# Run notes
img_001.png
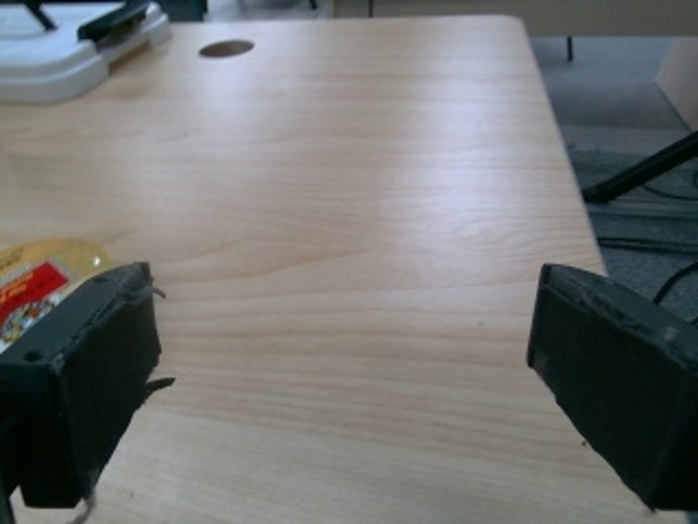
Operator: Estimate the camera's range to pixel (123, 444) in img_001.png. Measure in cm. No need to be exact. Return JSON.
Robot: {"answer_cm": 13}
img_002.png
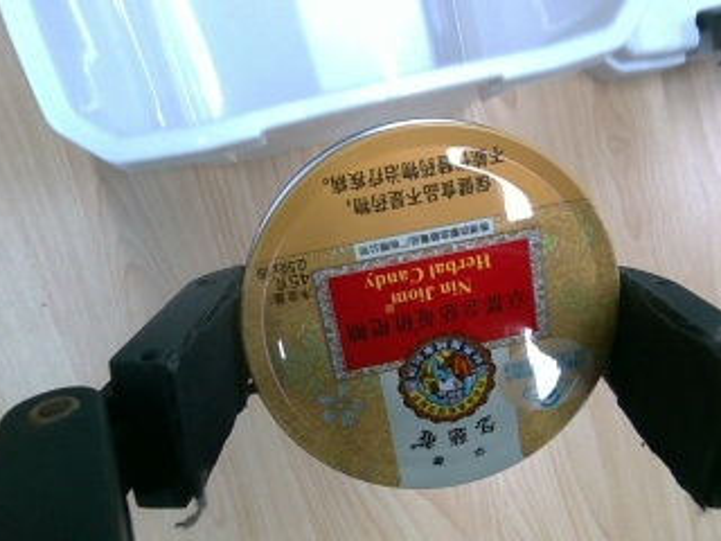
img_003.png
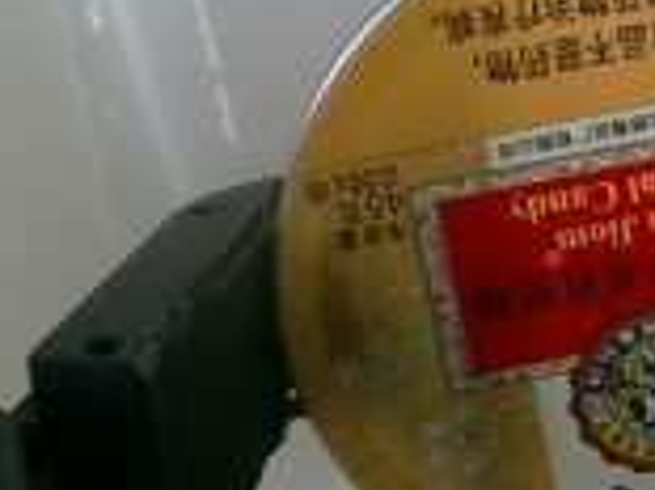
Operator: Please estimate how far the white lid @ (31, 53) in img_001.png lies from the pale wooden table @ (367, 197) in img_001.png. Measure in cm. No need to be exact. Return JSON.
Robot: {"answer_cm": 31}
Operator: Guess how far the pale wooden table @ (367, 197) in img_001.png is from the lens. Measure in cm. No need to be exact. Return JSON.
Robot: {"answer_cm": 23}
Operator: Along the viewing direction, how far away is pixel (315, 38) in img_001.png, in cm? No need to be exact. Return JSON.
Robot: {"answer_cm": 42}
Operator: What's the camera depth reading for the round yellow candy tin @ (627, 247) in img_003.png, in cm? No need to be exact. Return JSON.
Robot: {"answer_cm": 8}
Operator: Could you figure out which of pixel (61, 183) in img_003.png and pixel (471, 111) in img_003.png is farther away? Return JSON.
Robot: {"answer": "pixel (61, 183) in img_003.png"}
